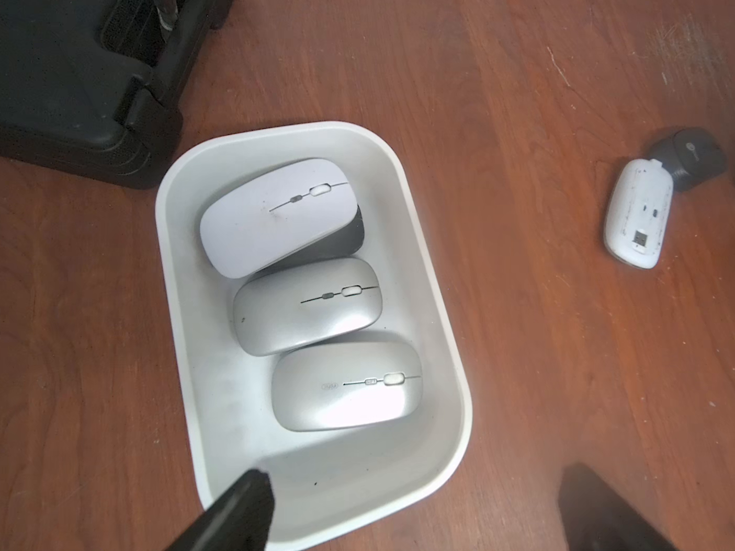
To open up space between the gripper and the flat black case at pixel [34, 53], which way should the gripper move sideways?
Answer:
Right.
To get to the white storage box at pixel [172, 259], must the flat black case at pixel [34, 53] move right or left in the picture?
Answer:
Right.
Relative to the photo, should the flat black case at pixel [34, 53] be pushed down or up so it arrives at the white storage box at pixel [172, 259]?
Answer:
Down.
